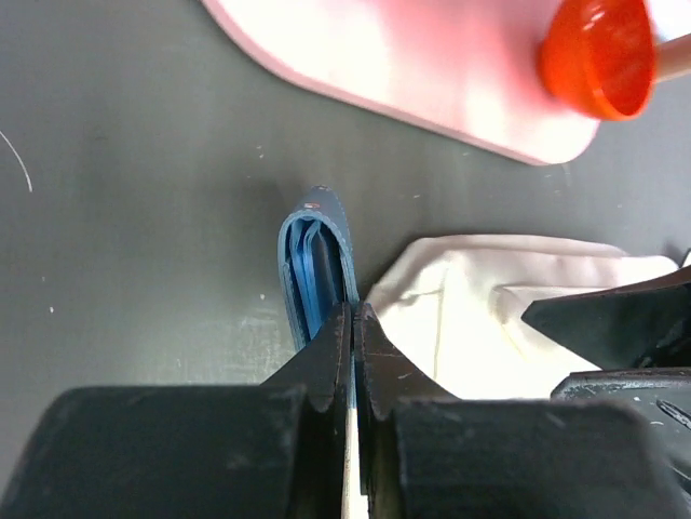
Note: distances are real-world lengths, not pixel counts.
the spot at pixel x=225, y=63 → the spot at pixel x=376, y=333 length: 7.8 inches
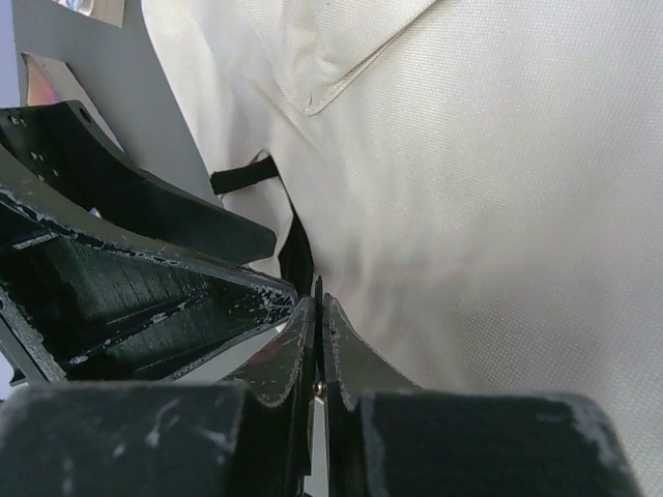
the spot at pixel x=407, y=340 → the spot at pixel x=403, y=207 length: 2.3 inches
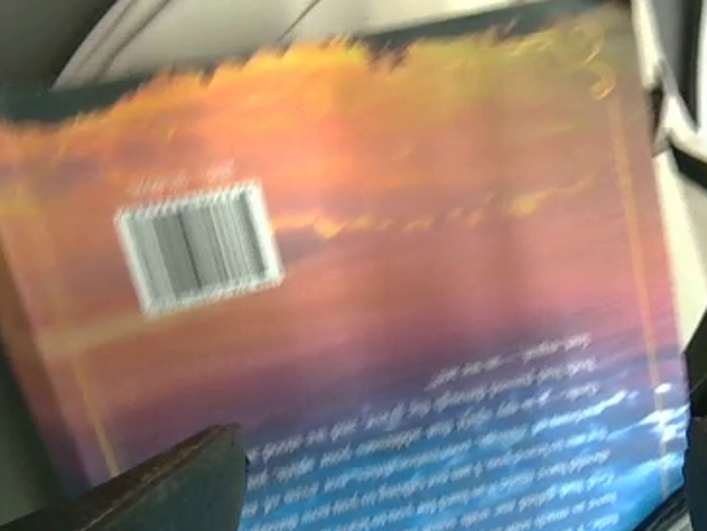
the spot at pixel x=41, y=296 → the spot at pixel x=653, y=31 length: 18.1 inches
